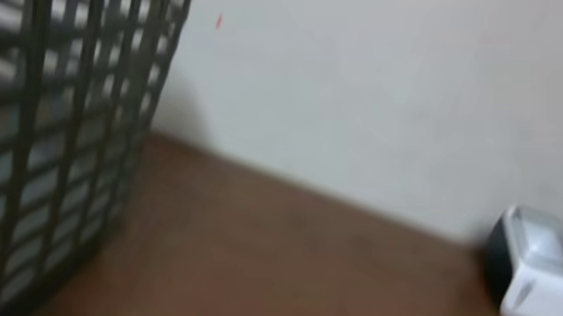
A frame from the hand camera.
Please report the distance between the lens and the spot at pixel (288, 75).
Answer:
0.594 metres.
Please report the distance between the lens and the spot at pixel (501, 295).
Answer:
0.486 metres.
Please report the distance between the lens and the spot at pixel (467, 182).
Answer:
0.597 metres.
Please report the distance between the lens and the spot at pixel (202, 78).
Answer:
0.616 metres.
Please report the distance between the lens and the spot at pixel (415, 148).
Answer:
0.594 metres.
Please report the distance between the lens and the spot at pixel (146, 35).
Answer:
0.282 metres.
